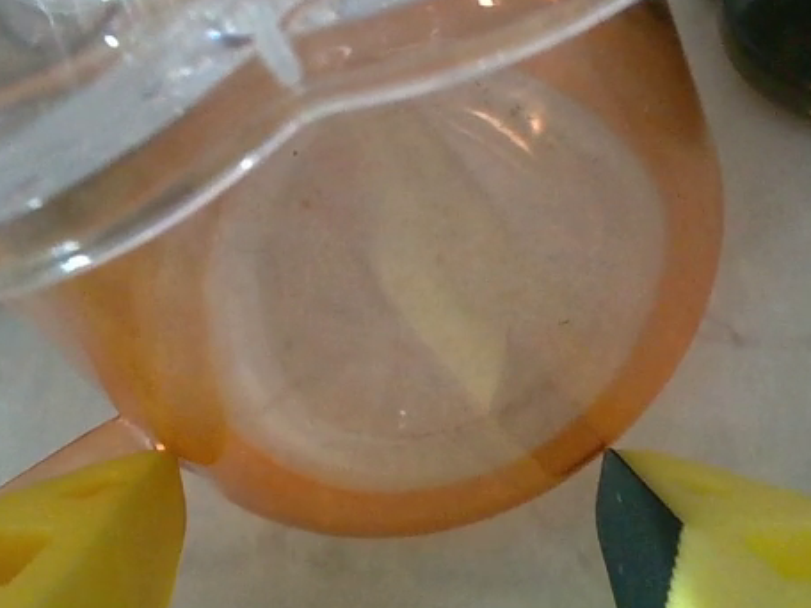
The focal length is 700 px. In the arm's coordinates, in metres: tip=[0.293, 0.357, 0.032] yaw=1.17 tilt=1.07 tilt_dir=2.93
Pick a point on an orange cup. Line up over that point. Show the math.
Orange cup: pixel (408, 308)
Where the gripper would land: (431, 510)
Offset right in the picture ≈ -0.003 m
Offset up in the picture ≈ 0.035 m
Picture right, in the arm's axes = (cos(yaw), sin(yaw)) = (cos(1.17), sin(1.17)) = (0.390, 0.921)
Picture up, in the arm's axes = (-sin(yaw), cos(yaw)) = (-0.921, 0.390)
Move = offset right × picture right + offset up × picture up = -0.003 × (0.390, 0.921) + 0.035 × (-0.921, 0.390) = (-0.033, 0.011) m
Target = tip + move = (0.293, 0.357) + (-0.033, 0.011) = (0.260, 0.368) m
Distance to move = √((-0.033)² + 0.011²) = 0.035 m
Lined up before moving (within 0.02 m)? 0.035 ≥ 0.02, so no
